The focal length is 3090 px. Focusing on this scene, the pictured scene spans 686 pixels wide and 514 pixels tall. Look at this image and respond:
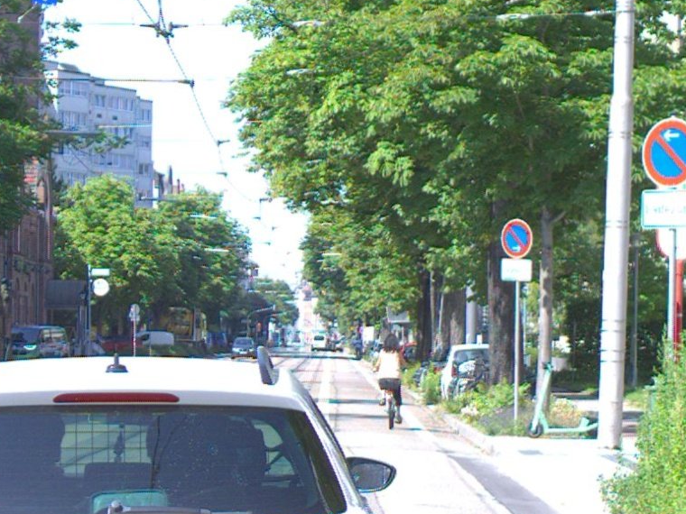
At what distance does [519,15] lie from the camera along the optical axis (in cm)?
4932

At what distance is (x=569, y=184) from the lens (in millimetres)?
50263

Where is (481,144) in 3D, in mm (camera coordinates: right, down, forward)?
(2341, -1889, 52580)

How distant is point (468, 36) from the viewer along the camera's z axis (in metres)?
50.1

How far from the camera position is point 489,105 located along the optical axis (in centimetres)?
4874

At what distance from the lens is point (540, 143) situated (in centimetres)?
5038

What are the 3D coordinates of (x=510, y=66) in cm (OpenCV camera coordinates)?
(257, -291, 4794)

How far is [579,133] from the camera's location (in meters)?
50.3

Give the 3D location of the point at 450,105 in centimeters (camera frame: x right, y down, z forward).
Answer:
(167, -234, 4841)

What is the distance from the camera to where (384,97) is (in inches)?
2325

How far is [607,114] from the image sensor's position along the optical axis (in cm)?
4861

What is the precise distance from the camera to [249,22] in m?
61.4
